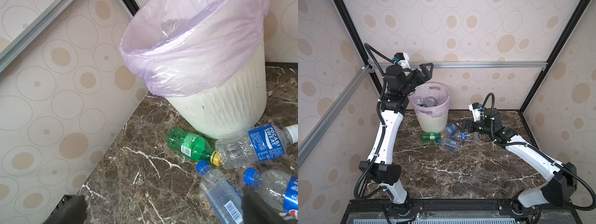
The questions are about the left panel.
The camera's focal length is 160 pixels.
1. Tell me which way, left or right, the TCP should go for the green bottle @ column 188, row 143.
right
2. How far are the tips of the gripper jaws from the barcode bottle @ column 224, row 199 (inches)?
about 10 in
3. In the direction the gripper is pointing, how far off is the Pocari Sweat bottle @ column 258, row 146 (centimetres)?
about 19 cm
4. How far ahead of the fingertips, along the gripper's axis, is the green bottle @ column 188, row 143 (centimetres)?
about 26 cm
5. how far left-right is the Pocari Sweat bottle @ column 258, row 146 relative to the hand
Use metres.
right 0.19 m
